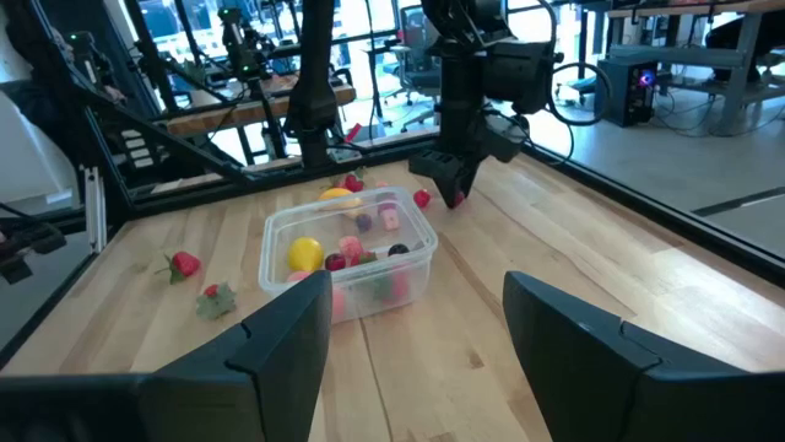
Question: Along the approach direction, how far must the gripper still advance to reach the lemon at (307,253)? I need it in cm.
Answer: roughly 30.4 centimetres

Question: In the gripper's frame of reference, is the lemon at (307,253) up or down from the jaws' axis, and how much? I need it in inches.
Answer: 5.2 inches down

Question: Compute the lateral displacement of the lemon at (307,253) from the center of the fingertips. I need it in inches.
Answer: 4.1 inches left

